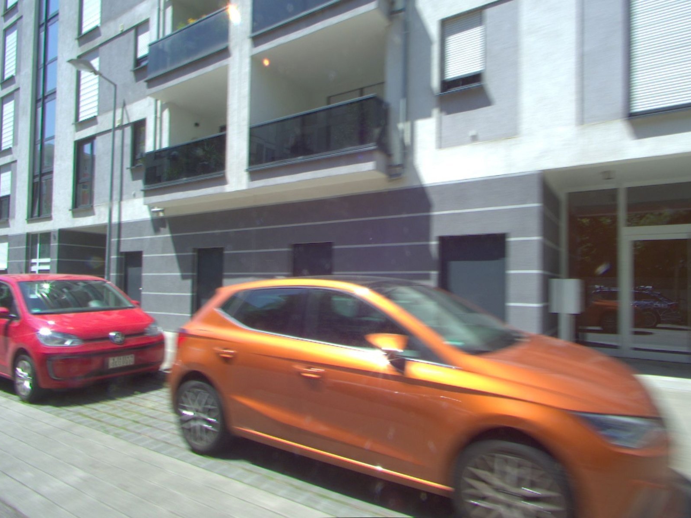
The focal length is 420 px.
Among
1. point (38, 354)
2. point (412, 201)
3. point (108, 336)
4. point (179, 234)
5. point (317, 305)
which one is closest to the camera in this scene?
point (317, 305)

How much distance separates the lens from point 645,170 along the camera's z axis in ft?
22.9

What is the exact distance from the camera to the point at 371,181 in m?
8.23

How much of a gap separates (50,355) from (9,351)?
92 centimetres

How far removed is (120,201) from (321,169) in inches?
323

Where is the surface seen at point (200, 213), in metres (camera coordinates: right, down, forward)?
(-3.70, -1.13, 11.14)

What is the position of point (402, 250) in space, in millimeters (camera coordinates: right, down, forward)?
(1050, -153, 7735)

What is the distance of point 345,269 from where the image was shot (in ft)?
27.7

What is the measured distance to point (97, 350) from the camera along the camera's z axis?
5.32 meters

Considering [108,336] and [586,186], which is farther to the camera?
[586,186]

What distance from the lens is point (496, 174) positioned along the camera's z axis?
6829mm

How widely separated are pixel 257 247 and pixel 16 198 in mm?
13910

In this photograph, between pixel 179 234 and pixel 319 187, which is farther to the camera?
pixel 179 234

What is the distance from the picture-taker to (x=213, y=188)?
32.8 ft

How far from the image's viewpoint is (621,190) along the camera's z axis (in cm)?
793

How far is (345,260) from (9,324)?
5.15 meters

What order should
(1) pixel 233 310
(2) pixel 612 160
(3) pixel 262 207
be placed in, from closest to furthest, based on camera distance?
(1) pixel 233 310 → (2) pixel 612 160 → (3) pixel 262 207

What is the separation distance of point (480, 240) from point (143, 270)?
9633mm

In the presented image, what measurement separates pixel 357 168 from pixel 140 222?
7.92 meters

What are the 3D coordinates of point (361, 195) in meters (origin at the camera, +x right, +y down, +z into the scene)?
(0.32, -1.20, 8.29)

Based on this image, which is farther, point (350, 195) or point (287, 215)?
point (287, 215)

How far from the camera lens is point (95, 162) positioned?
48.3ft

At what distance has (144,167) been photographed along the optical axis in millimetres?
12801
